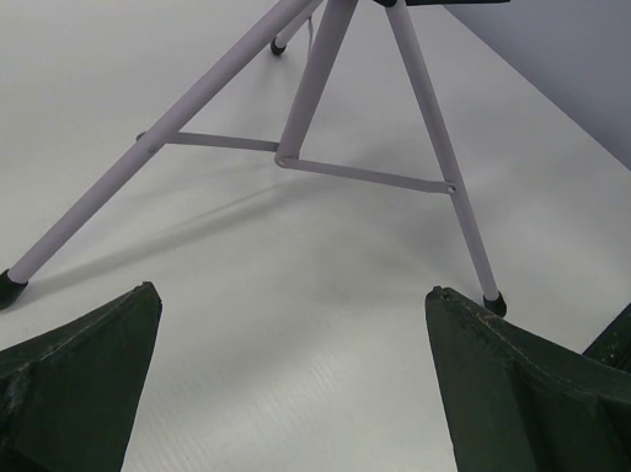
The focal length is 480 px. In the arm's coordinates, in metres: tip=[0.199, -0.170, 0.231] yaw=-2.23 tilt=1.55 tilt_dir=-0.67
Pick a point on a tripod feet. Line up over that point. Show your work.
Tripod feet: at (4, 291)
Spot straight below the gripper: (206, 465)
Gap right in the image ≈ -0.152 m
Gap up in the image ≈ 0.097 m
Image right, in the arm's axes = (cos(yaw), sin(yaw)) = (cos(-2.23), sin(-2.23)) = (-0.612, -0.790)
Image up, in the arm's axes = (-sin(yaw), cos(yaw)) = (0.790, -0.612)
Move = gap right × image right + gap up × image up = -0.152 × (-0.612, -0.790) + 0.097 × (0.790, -0.612) = (0.170, 0.061) m
New position = tip + move = (0.199, -0.170) + (0.170, 0.061) = (0.369, -0.109) m
Length of the move = √(0.170² + 0.061²) = 0.181 m
Lined up already (within 0.02 m)? 0.181 ≥ 0.02, so no
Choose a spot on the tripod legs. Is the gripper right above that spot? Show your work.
Tripod legs: at (165, 140)
Spot straight below the gripper: (206, 465)
Gap right in the image ≈ -0.064 m
Gap up in the image ≈ 0.168 m
Image right, in the arm's axes = (cos(yaw), sin(yaw)) = (cos(-2.23), sin(-2.23)) = (-0.612, -0.790)
Image up, in the arm's axes = (-sin(yaw), cos(yaw)) = (0.790, -0.612)
Move = gap right × image right + gap up × image up = -0.064 × (-0.612, -0.790) + 0.168 × (0.790, -0.612) = (0.172, -0.052) m
New position = tip + move = (0.199, -0.170) + (0.172, -0.052) = (0.371, -0.222) m
Length of the move = √(0.172² + (-0.052)²) = 0.180 m
Lined up (within 0.02 m)? 0.180 ≥ 0.02, so no
